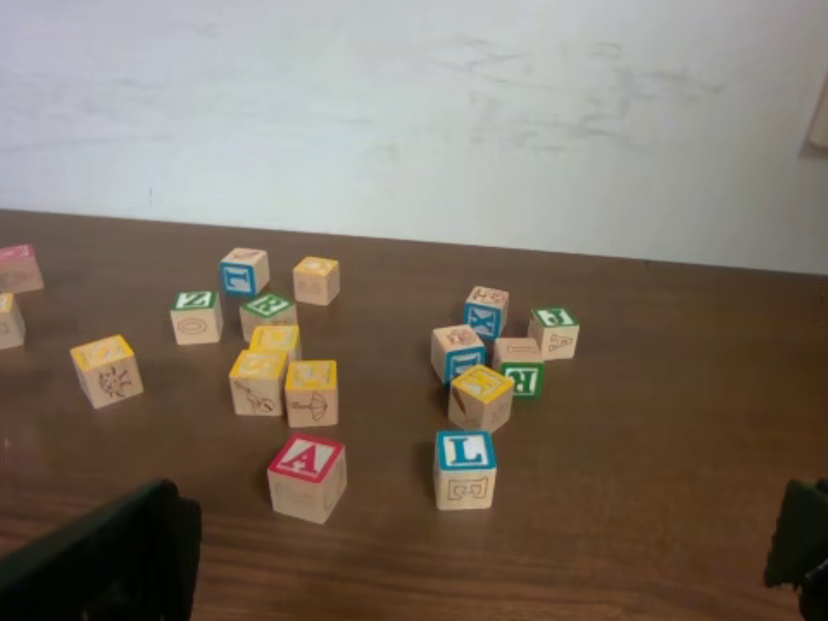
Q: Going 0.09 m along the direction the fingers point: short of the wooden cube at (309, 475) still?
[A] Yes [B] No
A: [A] Yes
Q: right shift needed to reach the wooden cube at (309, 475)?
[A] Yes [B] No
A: [B] No
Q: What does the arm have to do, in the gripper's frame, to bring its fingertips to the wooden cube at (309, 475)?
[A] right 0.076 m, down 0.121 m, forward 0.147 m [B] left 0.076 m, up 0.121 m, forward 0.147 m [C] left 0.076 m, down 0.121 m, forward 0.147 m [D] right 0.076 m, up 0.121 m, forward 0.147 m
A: [C] left 0.076 m, down 0.121 m, forward 0.147 m
